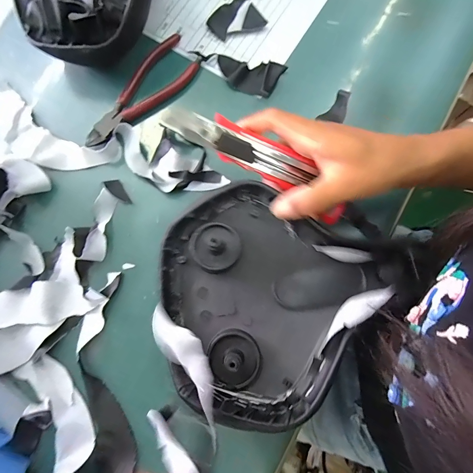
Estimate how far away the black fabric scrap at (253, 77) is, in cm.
32.1
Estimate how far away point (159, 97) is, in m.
0.315
